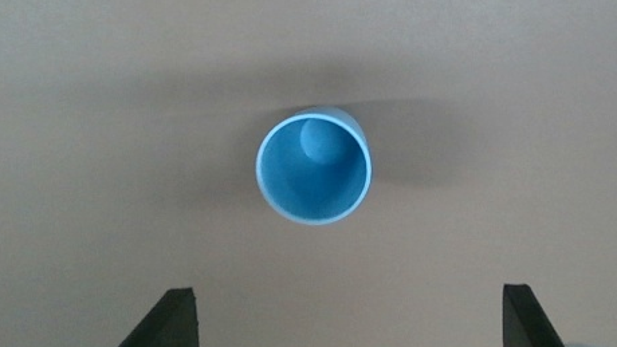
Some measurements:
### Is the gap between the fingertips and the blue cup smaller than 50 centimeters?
Yes.

